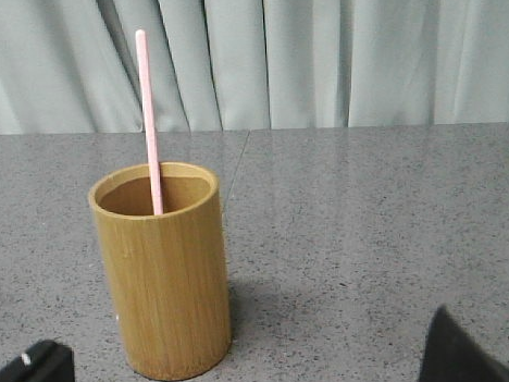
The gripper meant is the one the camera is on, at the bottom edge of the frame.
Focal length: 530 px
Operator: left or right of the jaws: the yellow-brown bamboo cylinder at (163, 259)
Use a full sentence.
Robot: In the photo, the yellow-brown bamboo cylinder at (163, 259) is found to the left of the gripper.
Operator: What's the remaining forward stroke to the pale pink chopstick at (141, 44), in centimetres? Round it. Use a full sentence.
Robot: The forward distance from the fingertips along the approach axis to the pale pink chopstick at (141, 44) is 24 cm.
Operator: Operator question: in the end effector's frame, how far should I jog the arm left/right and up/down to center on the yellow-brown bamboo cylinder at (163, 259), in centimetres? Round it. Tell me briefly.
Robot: It's 5 cm to the left and 6 cm down.
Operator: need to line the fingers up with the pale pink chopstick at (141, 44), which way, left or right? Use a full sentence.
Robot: To reach the pale pink chopstick at (141, 44), the hand has to go left.
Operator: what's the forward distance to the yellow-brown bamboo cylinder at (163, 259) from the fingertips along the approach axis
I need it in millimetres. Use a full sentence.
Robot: To be level with the yellow-brown bamboo cylinder at (163, 259), the gripper must still advance 194 mm.
